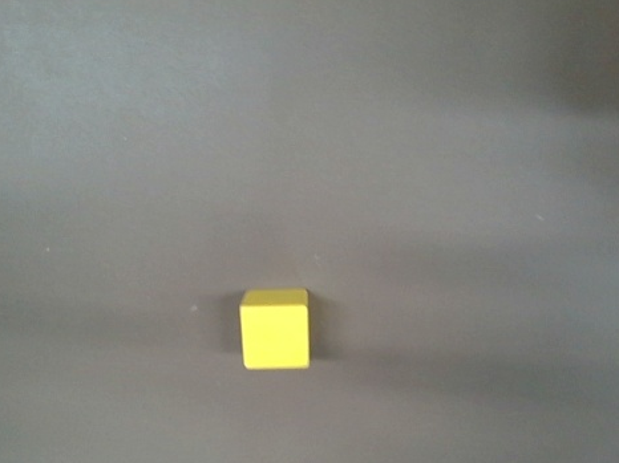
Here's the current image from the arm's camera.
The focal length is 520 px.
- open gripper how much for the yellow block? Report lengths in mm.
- 50 mm.
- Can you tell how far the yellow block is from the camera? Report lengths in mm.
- 382 mm.
